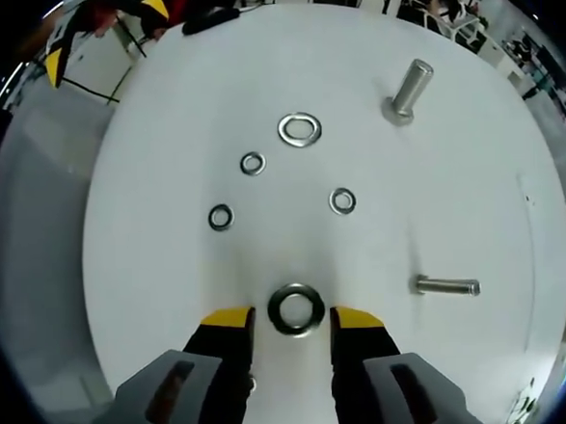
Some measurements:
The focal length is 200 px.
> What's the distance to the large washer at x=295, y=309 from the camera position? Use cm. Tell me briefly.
The large washer at x=295, y=309 sits about 11.9 cm away.
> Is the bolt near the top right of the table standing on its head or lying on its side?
Standing on its head.
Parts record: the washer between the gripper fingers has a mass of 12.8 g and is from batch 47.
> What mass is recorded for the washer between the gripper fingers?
12.8 g
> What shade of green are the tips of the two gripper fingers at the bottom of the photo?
They are yellow, not green.
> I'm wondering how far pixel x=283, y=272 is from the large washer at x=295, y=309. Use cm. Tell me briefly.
They're about 2.6 cm apart.
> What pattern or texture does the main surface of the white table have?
The white tabletop is mostly plain and smooth, without a printed pattern.
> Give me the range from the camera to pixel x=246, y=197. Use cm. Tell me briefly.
Roughly 14.0 cm.
